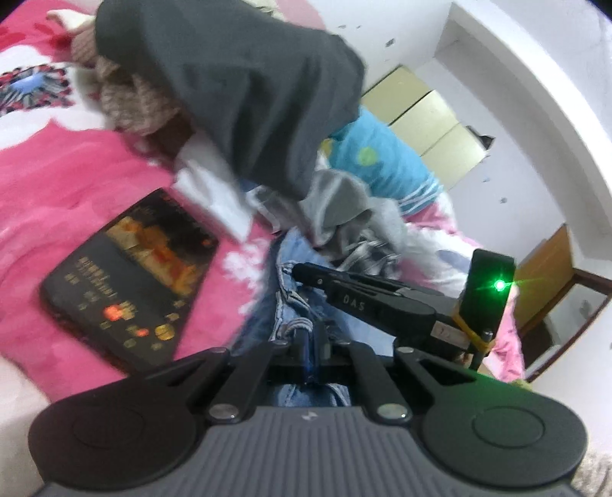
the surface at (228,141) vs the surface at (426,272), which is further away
surface at (426,272)
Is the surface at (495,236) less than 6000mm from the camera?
yes
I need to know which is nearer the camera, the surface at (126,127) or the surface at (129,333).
surface at (129,333)
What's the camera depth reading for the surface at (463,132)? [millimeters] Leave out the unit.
1940
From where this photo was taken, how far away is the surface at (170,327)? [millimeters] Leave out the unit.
139
